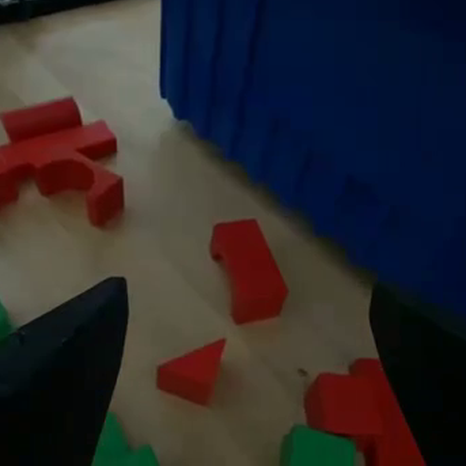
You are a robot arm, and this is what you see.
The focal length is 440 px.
> Should the small green cube @ column 314, row 447 be moved right or left so that it lands in the horizontal middle of the photo?
Left
> If the gripper's fingertips can go 0.23 metres, is the red block @ column 238, row 243 too far away to reach in a straight line?
Nope
> Direction in the image for moving the small green cube @ column 314, row 447 to the red block @ column 238, row 243? Answer up or down.
Up
